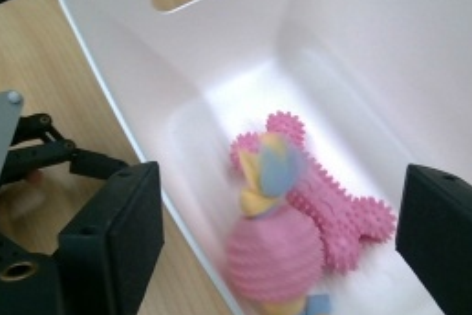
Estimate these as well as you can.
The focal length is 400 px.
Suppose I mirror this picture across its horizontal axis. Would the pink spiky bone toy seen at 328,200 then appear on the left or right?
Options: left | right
right
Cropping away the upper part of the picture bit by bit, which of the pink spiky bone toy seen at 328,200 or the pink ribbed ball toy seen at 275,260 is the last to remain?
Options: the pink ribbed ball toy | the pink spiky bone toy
the pink ribbed ball toy
